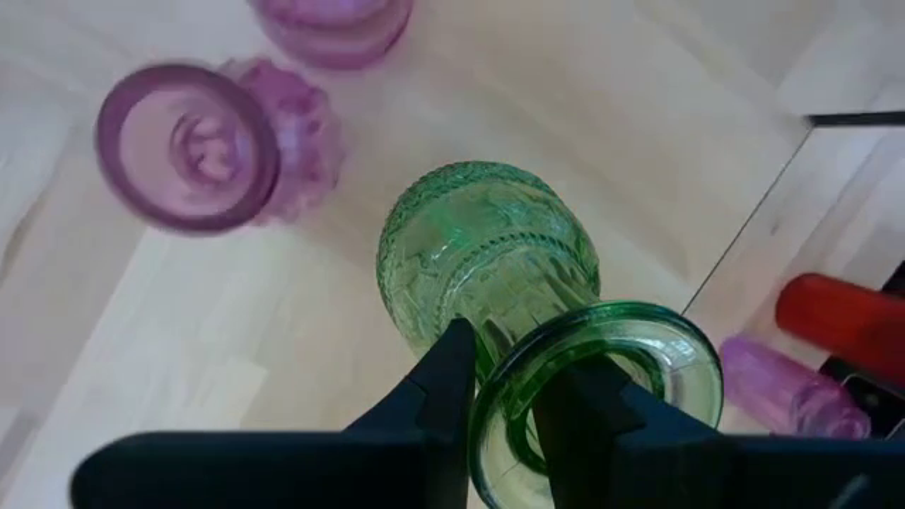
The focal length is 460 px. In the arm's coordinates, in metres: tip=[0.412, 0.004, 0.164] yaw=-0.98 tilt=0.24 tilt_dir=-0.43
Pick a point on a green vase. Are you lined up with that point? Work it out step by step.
Green vase: at (488, 256)
Spot straight below the gripper: (498, 338)
Offset right in the picture ≈ 0.003 m
Offset up in the picture ≈ 0.016 m
Picture right, in the arm's axes = (cos(yaw), sin(yaw)) = (cos(-0.98), sin(-0.98)) = (0.557, -0.830)
Picture up, in the arm's axes = (-sin(yaw), cos(yaw)) = (0.830, 0.557)
Move = offset right × picture right + offset up × picture up = 0.003 × (0.557, -0.830) + 0.016 × (0.830, 0.557) = (0.015, 0.006) m
New position = tip + move = (0.412, 0.004) + (0.015, 0.006) = (0.427, 0.010) m
Distance to move = √(0.015² + 0.006²) = 0.016 m
Lined up (within 0.02 m)? 0.016 < 0.02, so yes
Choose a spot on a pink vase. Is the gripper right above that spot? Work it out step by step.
Pink vase: at (337, 34)
Spot straight below the gripper: (498, 338)
Offset right in the picture ≈ -0.037 m
Offset up in the picture ≈ 0.094 m
Picture right, in the arm's axes = (cos(yaw), sin(yaw)) = (cos(-0.98), sin(-0.98)) = (0.557, -0.830)
Picture up, in the arm's axes = (-sin(yaw), cos(yaw)) = (0.830, 0.557)
Move = offset right × picture right + offset up × picture up = -0.037 × (0.557, -0.830) + 0.094 × (0.830, 0.557) = (0.057, 0.083) m
New position = tip + move = (0.412, 0.004) + (0.057, 0.083) = (0.469, 0.087) m
Distance to move = √(0.057² + 0.083²) = 0.101 m
Lined up (within 0.02 m)? 0.101 ≥ 0.02, so no
